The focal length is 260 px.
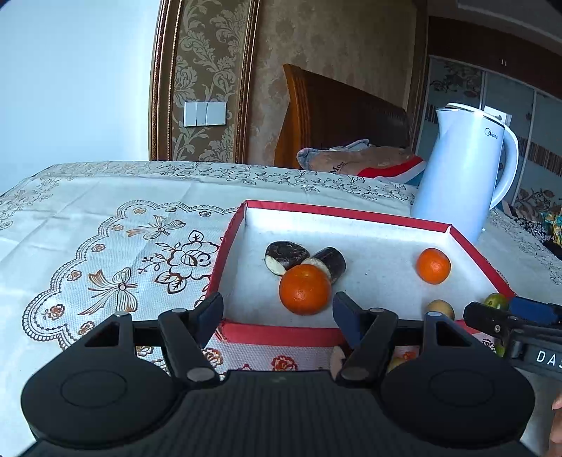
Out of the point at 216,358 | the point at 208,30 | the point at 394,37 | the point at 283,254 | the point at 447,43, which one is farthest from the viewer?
the point at 447,43

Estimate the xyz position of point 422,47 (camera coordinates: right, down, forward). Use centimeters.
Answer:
(170.7, -221.6, 219.4)

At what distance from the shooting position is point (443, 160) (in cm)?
36.7

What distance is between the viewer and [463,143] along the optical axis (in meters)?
0.332

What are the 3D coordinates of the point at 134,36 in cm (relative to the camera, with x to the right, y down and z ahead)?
(-45.9, -62.6, 56.2)

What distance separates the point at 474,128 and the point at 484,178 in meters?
0.086

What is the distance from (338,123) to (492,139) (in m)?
1.160

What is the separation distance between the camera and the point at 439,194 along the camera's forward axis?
1.258 feet

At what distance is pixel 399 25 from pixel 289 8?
155.5 cm

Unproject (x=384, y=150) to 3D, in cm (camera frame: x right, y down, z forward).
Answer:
(68.6, -54.0, 154.7)

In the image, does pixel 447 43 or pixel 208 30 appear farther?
pixel 447 43

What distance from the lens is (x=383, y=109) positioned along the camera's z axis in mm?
1824

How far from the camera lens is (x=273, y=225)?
33.7 cm

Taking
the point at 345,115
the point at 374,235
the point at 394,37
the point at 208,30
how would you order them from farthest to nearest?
the point at 394,37 → the point at 345,115 → the point at 208,30 → the point at 374,235

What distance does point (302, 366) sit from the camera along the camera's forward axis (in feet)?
0.566

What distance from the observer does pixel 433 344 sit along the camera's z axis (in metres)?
0.066

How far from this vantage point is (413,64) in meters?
2.152

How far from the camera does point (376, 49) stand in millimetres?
1559

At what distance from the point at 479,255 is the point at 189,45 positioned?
971 millimetres

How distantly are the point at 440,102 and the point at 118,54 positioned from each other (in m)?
3.687

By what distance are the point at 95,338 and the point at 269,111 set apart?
4.010 ft

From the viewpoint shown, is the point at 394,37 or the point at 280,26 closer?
the point at 280,26

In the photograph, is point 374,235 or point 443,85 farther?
point 443,85
